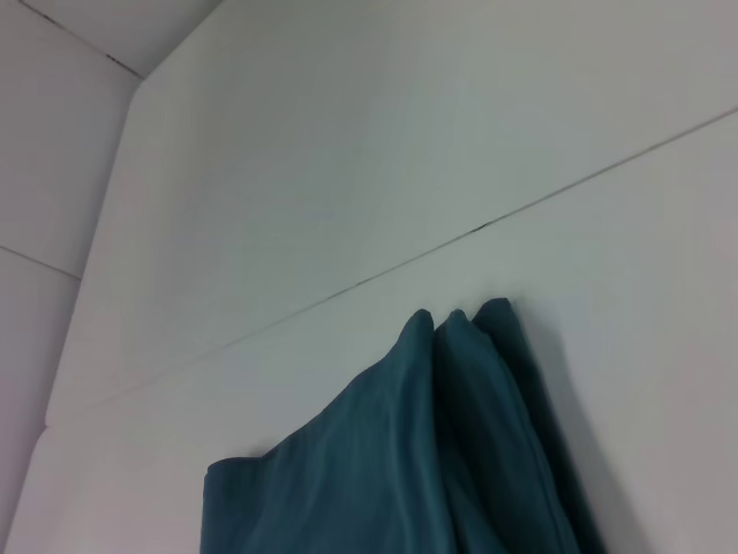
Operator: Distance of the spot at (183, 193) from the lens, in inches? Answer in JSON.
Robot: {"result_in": 33.6}
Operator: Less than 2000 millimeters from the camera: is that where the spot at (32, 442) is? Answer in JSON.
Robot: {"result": true}
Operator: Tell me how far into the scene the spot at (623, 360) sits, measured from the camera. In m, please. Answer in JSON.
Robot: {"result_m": 0.344}
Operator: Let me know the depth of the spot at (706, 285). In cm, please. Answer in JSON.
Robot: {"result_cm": 33.0}
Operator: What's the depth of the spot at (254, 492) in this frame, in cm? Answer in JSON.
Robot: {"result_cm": 49.6}
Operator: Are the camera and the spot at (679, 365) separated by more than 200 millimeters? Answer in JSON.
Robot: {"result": true}
